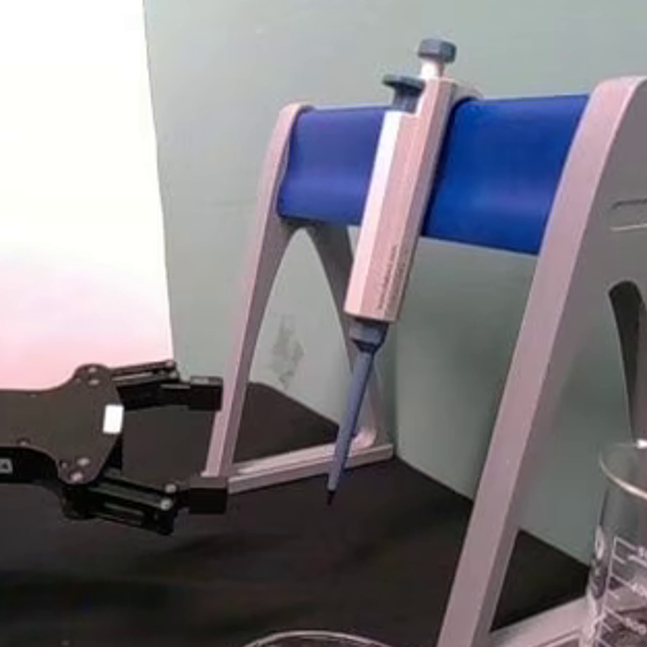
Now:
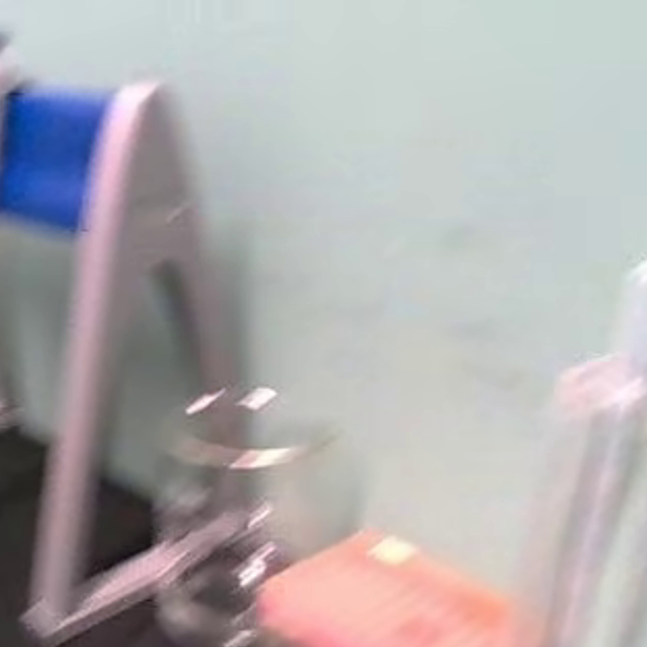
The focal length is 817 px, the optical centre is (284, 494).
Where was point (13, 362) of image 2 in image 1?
[394, 391]
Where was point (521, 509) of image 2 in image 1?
out of view
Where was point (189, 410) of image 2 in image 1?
[629, 450]
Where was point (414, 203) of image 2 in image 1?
out of view
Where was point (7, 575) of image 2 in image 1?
[399, 613]
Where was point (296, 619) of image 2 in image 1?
out of view
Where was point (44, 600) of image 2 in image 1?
out of view
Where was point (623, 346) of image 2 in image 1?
out of view
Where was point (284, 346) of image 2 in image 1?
out of view
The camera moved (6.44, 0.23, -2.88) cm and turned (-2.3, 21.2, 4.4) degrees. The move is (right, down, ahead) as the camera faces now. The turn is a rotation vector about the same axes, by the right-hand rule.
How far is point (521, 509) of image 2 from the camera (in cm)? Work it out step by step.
In image 1: out of view, so can't triangulate
Depth by eye ≈ 40.5 cm
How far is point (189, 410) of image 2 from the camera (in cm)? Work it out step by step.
In image 1: (629, 450)
Lens distortion: small
Corrected for the turn = (629, 450) rotated by (2.3, -21.2, -4.4) degrees = (304, 408)
Parallax in x = 304 - 189 = 115 px
Pixels from centre = 304 - 284 = 20 px
Depth = (focal length × move right - pixels from centre × move ahead) / parallax = (817 × 6.44 - 20 × (-2.88)) / 115 = (5261.48 - (-57.6)) / 115 = 5319.08 / 115 = 46.3 cm
